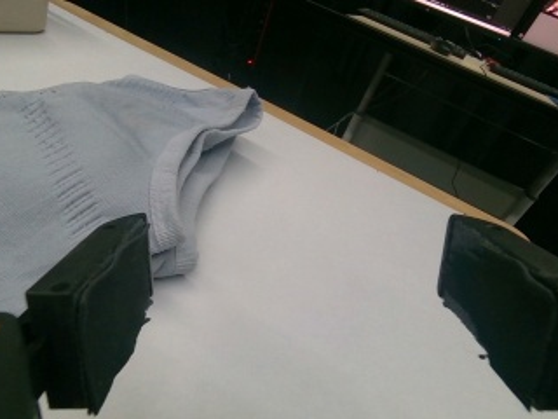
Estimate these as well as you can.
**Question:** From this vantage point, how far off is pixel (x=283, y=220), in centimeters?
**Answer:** Estimated at 28.2 cm.

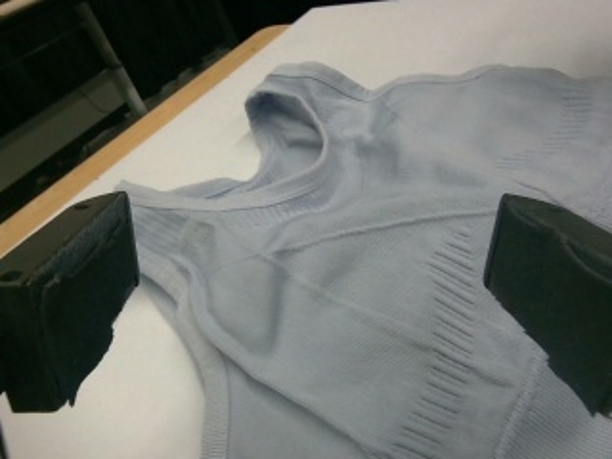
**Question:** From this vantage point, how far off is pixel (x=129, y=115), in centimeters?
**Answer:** Estimated at 189.2 cm.

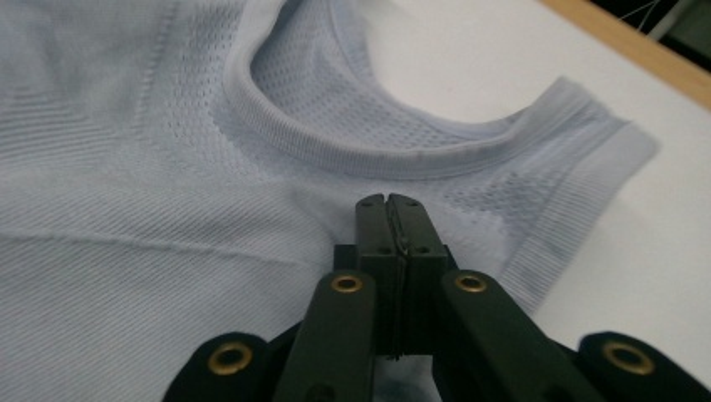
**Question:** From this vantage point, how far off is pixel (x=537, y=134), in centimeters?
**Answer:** Estimated at 10.6 cm.

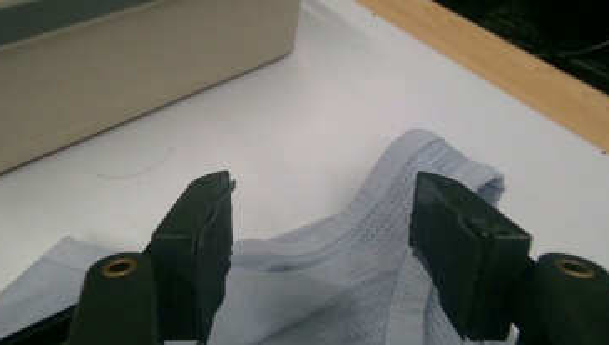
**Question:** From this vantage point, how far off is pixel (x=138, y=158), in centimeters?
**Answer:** Estimated at 20.8 cm.

